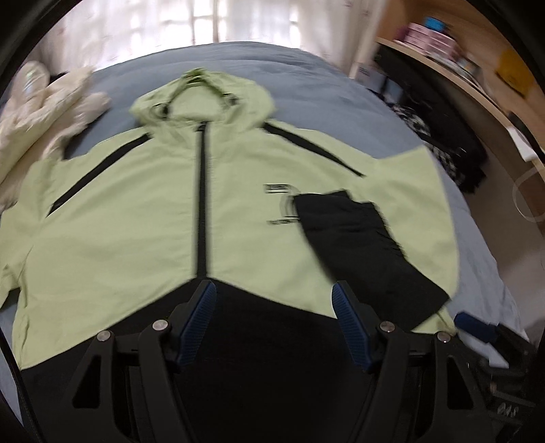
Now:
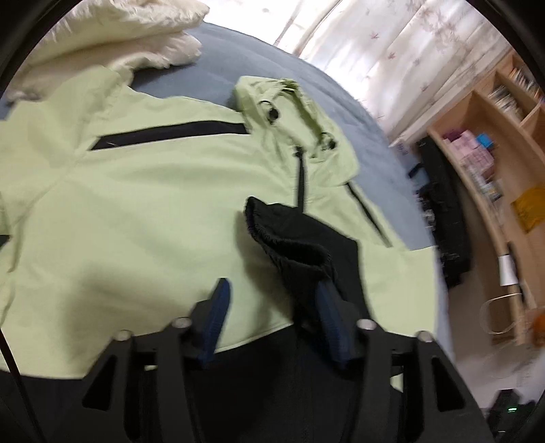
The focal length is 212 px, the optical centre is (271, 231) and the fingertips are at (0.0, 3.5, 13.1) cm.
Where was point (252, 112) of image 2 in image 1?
[148, 121]
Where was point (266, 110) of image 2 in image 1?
[157, 112]
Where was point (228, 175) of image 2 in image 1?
[136, 178]
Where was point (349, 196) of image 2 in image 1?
[266, 135]
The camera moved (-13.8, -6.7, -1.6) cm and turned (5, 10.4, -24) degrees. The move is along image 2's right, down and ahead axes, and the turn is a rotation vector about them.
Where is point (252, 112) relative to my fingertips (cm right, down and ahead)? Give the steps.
In image 1: (148, 121)
Lens distortion: too large to triangulate
Depth by eye ≈ 28.0 cm
Right of the camera ≈ -2.8 cm
Down from the camera ≈ -17.8 cm
Offset = (right, down, depth) − fingertips = (-2.8, -17.8, 28.0) − (0.0, 3.5, 13.1) = (-2.8, -21.3, 14.9) cm
Between the fingers? no
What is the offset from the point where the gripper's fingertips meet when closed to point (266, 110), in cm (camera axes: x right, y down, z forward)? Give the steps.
In image 1: (157, 112)
Lens distortion: too large to triangulate
Depth by eye ≈ 28.5 cm
Right of the camera ≈ -0.8 cm
Down from the camera ≈ -18.5 cm
Offset = (right, down, depth) − fingertips = (-0.8, -18.5, 28.5) − (0.0, 3.5, 13.1) = (-0.8, -22.0, 15.4) cm
Between the fingers? no
